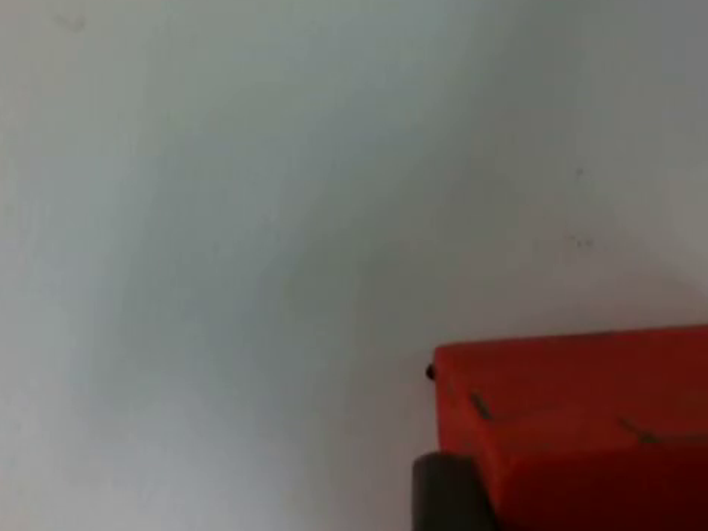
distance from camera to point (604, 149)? 146 mm
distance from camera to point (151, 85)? 140 mm
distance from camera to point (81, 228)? 143 mm
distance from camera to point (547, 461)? 96 mm
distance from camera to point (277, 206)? 144 mm
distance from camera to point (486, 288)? 148 mm
